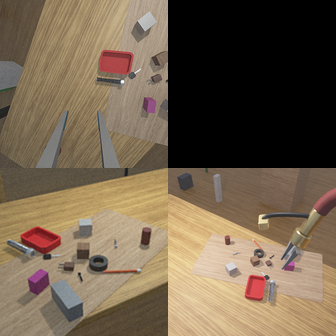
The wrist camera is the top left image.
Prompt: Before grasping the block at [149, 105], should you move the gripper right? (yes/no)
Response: Yes.

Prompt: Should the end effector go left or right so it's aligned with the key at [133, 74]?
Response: Right.

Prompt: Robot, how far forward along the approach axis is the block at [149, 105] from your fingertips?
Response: Roughly 15.5 centimetres.

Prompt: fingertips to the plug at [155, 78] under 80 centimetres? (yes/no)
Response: Yes.

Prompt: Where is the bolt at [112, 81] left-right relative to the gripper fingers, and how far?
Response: Right: 10.4 centimetres.

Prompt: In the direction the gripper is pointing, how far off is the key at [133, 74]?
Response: Roughly 24.0 centimetres.

